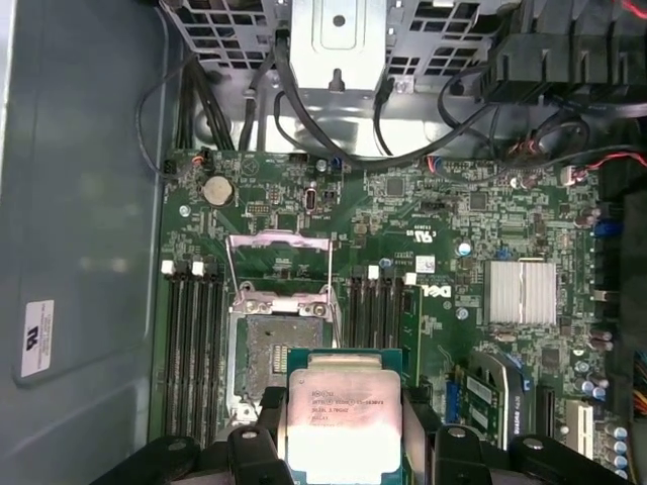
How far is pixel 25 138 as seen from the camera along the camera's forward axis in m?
0.146

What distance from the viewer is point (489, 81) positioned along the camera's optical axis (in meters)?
0.220

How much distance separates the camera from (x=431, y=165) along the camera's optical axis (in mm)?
262

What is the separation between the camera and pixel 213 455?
0.348 ft

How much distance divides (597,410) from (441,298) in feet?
0.417

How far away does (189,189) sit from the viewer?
282 millimetres

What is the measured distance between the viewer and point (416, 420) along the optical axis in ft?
0.415

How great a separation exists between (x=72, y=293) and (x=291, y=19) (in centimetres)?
18.6

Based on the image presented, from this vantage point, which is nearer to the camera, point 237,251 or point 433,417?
point 433,417

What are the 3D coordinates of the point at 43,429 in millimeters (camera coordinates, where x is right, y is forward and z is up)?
(-122, 174, -80)

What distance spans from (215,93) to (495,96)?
19.7 centimetres

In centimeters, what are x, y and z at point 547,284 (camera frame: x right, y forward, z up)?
(15.0, 26.4, -2.5)

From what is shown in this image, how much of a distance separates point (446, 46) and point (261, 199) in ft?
0.512

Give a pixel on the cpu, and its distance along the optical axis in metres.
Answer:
[344, 418], 0.152 metres

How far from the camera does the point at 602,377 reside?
0.269 meters

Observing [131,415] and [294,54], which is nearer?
[294,54]

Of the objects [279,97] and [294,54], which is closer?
[294,54]

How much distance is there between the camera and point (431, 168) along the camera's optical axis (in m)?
0.263
